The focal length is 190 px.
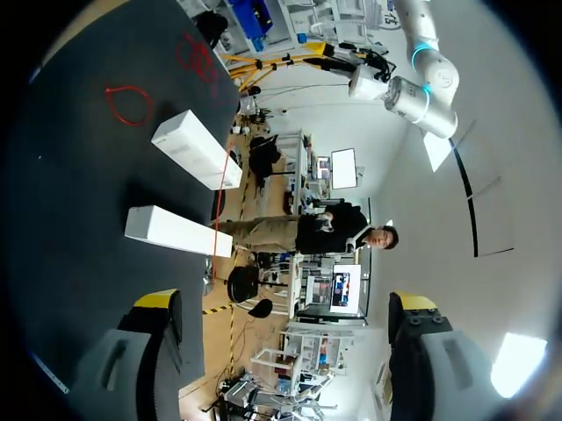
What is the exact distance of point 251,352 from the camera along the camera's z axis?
2309 millimetres

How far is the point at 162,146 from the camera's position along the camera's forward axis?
35.2 centimetres

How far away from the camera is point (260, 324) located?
271.8cm

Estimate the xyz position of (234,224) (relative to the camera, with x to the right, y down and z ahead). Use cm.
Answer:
(-43.2, 8.4, 150.7)

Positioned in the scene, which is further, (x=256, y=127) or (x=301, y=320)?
(x=301, y=320)

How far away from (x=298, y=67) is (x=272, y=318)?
14.208ft

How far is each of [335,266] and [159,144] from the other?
7.316 ft

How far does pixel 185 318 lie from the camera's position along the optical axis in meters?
0.419

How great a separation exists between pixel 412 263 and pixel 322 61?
3472 mm

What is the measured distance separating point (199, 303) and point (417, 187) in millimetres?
3406

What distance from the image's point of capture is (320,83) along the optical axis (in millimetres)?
2121

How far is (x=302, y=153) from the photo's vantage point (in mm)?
2263

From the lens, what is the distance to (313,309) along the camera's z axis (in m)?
5.436

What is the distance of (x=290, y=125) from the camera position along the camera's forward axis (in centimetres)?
307.1

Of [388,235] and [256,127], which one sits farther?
[256,127]

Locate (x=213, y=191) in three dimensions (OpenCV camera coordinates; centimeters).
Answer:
(-24.5, -7.9, 59.5)

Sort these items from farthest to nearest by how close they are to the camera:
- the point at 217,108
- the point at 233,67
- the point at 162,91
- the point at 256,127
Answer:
the point at 256,127 > the point at 233,67 > the point at 217,108 > the point at 162,91

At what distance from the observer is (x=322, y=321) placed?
5174 mm

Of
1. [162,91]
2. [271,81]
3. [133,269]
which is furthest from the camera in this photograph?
[271,81]

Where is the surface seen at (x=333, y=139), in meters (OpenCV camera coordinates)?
(0.931, -1.472, 3.341)

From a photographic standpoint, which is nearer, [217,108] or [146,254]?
[146,254]

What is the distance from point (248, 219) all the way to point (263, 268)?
908 mm

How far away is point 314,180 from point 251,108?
132.6 centimetres
